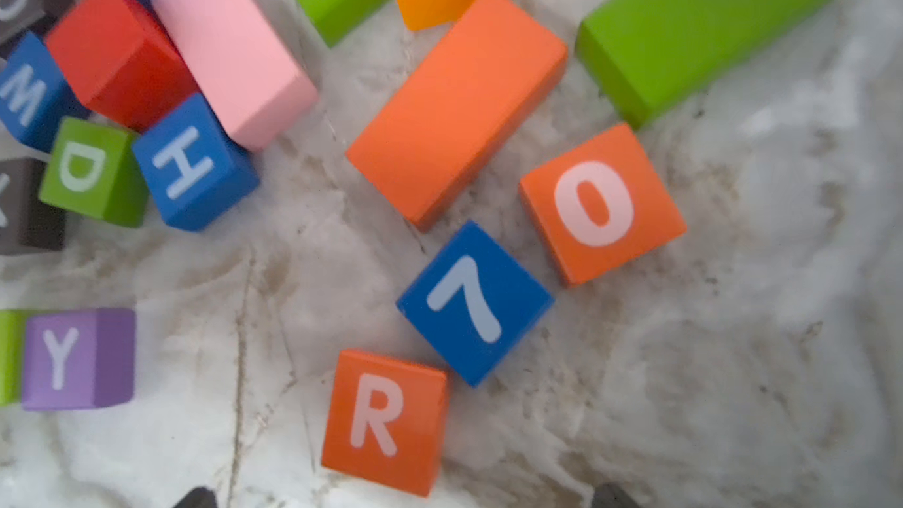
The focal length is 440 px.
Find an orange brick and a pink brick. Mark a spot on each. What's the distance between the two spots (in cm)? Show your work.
Orange brick: pixel (595, 198), depth ≈ 10.7 cm
Pink brick: pixel (260, 91), depth ≈ 13.3 cm
Difference in the image plane ≈ 9.6 cm
Depth difference = 13.3 − 10.7 = 2.6 cm
Straight-line distance = √(difference in the image plane² + depth difference²) = √(9.6² + 2.6²) = 9.9 cm
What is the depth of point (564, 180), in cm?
10.9
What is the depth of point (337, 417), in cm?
11.6
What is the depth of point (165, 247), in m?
0.15
